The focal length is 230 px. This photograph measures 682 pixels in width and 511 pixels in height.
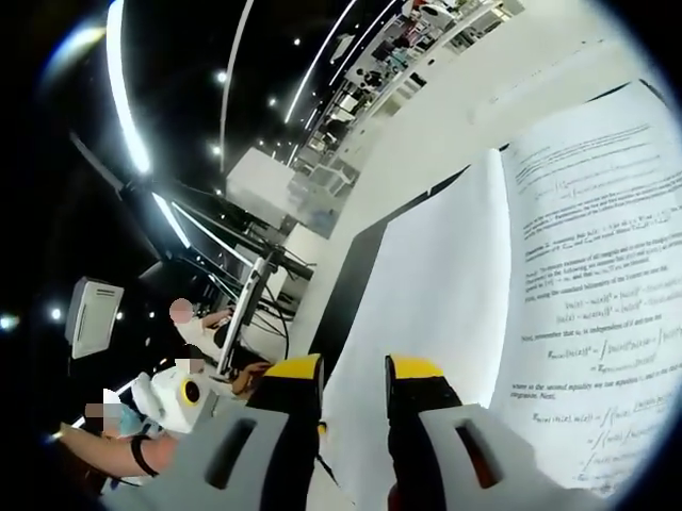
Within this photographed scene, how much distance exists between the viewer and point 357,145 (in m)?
2.390

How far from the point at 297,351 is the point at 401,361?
38.1 cm

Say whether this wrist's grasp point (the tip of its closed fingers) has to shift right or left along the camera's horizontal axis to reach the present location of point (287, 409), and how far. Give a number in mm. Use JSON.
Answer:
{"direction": "left", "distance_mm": 24}

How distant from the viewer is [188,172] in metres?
2.900

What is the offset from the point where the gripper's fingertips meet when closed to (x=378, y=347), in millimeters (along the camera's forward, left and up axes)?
(95, -26, -28)

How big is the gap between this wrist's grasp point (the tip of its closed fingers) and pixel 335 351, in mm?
183

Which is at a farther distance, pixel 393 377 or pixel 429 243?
pixel 429 243

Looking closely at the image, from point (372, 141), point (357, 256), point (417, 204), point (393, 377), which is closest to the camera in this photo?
point (393, 377)

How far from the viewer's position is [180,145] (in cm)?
232.6

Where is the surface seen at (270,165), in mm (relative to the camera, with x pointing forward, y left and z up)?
(4237, 1667, 2002)

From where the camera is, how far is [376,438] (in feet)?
0.480

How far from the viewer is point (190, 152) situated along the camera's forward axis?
263.2cm

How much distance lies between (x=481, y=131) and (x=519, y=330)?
27.1cm

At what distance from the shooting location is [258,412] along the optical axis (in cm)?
5.5

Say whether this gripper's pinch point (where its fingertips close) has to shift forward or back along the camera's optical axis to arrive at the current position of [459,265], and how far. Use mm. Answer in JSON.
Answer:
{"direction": "forward", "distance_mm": 52}

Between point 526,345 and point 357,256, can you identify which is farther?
point 357,256

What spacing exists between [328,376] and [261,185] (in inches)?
174.99

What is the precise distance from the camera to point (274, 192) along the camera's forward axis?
4083 millimetres

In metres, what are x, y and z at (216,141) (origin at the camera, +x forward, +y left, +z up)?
(3.018, 2.307, 2.084)

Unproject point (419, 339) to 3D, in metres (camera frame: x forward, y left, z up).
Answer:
(0.177, -0.060, -0.067)

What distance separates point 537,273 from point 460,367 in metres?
0.080

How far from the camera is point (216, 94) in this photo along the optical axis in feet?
7.113

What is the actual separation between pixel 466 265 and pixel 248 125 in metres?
4.842

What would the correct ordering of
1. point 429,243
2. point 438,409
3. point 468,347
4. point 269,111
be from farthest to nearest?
1. point 269,111
2. point 429,243
3. point 468,347
4. point 438,409

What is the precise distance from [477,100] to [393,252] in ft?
1.058

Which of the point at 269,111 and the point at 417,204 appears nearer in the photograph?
the point at 417,204

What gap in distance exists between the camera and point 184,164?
8.838 feet
